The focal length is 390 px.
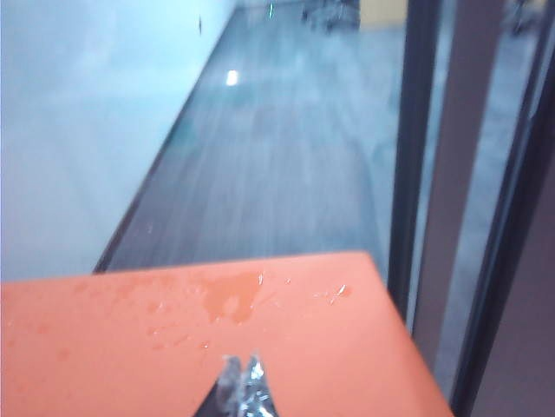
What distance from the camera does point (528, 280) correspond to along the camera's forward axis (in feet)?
1.558

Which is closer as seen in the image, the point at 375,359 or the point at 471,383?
the point at 375,359

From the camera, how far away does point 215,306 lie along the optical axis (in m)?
0.428

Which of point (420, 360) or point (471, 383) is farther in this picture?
point (471, 383)

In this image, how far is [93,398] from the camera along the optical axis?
1.162 ft

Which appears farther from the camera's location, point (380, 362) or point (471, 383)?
point (471, 383)

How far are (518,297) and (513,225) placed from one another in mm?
104

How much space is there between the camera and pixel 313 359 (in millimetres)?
364

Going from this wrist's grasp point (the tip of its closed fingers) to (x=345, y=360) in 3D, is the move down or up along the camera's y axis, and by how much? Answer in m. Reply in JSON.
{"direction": "down", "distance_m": 0.102}

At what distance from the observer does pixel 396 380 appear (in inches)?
13.40

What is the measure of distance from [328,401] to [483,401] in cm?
44.8

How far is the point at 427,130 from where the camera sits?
0.464 meters

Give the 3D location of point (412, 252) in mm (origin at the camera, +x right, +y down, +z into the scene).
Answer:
(186, 64, 564)

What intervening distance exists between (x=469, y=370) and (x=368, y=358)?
37.1 centimetres

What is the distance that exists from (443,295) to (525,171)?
162 mm

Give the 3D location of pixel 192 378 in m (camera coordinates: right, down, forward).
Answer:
(-0.081, 0.155, 0.361)

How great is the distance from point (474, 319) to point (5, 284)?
63.2cm

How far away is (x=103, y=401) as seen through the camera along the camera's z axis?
13.81 inches

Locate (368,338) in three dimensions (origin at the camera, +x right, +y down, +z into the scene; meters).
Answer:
(0.082, 0.124, 0.376)

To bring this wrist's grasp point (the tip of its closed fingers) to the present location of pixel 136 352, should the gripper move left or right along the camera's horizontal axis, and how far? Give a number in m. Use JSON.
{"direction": "left", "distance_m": 0.135}

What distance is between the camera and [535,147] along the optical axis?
0.401 m

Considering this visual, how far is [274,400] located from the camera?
33.6cm

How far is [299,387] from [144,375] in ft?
0.477

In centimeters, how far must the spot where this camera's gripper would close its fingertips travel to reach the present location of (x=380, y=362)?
29.4

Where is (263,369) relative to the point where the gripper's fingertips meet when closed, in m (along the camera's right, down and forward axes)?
(-0.009, 0.111, 0.265)
